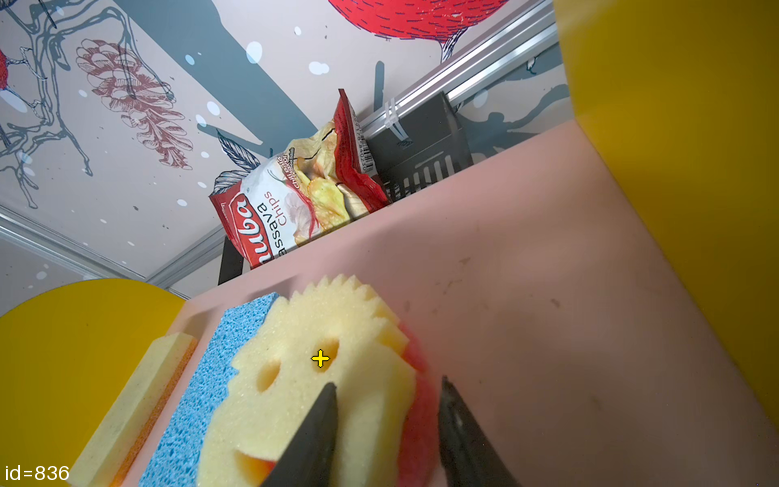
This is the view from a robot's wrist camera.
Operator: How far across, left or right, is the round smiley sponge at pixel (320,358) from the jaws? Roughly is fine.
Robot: Approximately 3 cm to the left.
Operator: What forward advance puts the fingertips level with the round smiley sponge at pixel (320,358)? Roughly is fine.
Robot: 2 cm or so.
